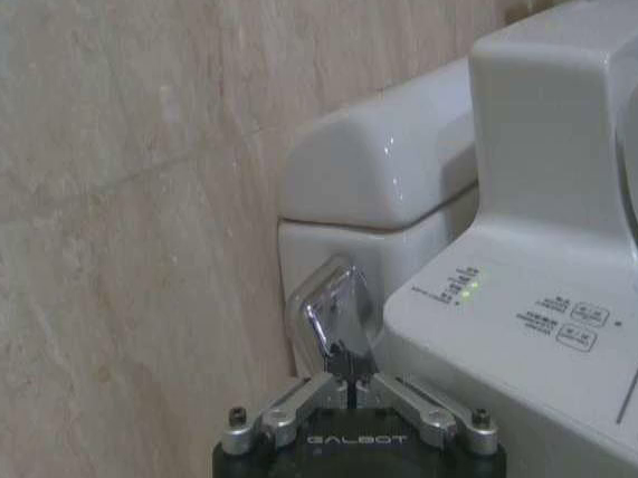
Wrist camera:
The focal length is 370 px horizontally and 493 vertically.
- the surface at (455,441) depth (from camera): 12.6 centimetres.
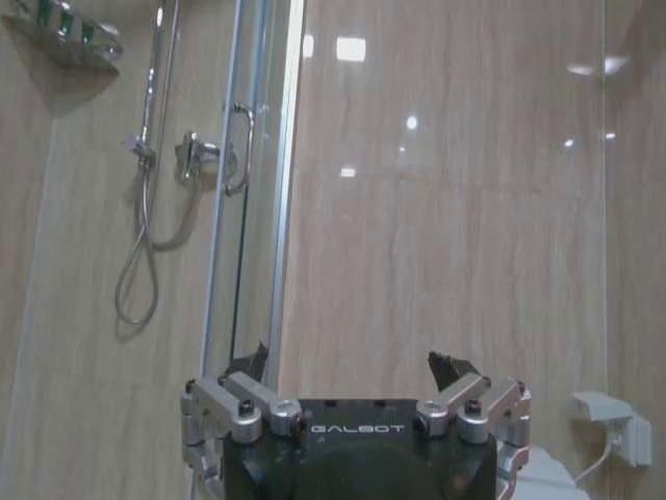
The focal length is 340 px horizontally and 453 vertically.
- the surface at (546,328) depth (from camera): 81.1 centimetres.
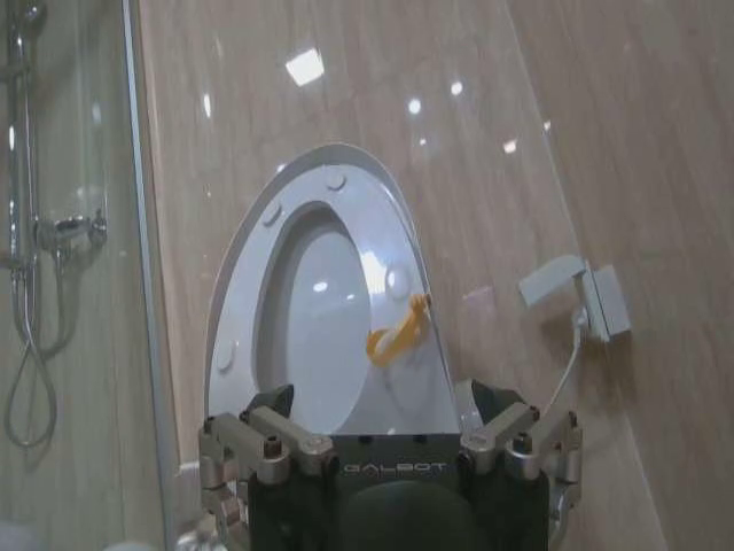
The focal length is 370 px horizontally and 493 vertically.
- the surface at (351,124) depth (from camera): 92.9 centimetres.
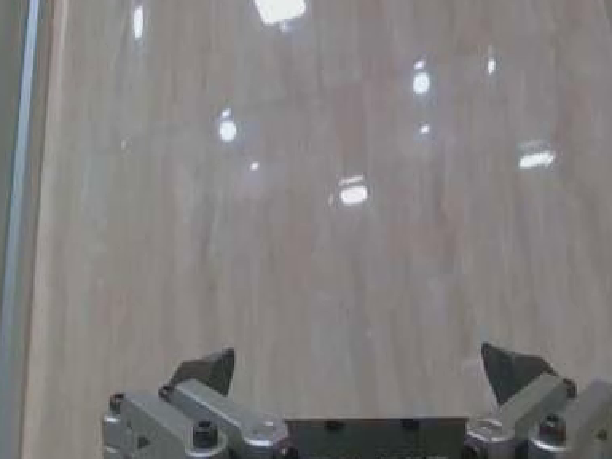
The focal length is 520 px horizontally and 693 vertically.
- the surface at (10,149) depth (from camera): 100.0 centimetres.
